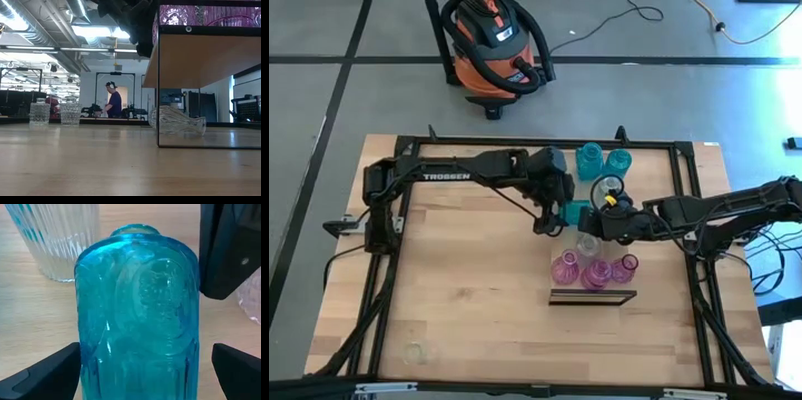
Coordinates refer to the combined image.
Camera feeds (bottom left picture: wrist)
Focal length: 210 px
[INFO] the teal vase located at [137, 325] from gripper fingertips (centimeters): 2.8
